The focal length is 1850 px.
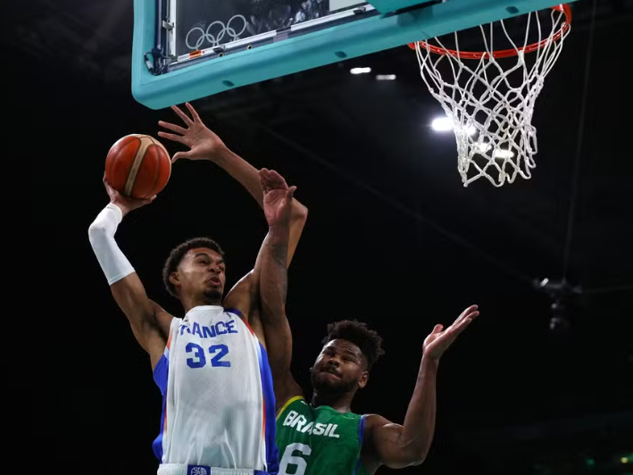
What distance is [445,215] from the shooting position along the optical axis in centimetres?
1892

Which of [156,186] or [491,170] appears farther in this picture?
[491,170]

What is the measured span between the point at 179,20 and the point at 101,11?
23.8 feet

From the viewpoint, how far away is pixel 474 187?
18157mm

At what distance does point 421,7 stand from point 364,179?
39.9 ft

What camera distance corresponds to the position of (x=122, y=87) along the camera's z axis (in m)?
15.5

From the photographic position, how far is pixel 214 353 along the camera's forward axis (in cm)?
620

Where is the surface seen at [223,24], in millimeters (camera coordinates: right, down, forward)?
(-349, -800, 6949)

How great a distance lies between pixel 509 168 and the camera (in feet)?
58.8

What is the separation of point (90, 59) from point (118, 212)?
8773mm

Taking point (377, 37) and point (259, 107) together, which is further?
point (259, 107)

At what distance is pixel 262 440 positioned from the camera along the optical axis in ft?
20.2

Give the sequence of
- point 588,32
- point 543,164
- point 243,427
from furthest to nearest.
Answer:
point 543,164 → point 588,32 → point 243,427

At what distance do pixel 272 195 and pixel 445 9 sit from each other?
125cm

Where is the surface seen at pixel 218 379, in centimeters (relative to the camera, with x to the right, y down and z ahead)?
(-32, 47, 609)

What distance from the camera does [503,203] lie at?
1867cm

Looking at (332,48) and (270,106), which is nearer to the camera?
(332,48)

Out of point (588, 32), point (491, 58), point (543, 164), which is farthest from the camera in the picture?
point (543, 164)

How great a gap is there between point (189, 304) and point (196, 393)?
0.66 m

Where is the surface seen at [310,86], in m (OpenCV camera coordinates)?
(-0.05, -1.30, 15.83)

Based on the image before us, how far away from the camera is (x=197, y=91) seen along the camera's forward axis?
6.94 m

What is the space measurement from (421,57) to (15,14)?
6957mm

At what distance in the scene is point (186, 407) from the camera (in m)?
6.08
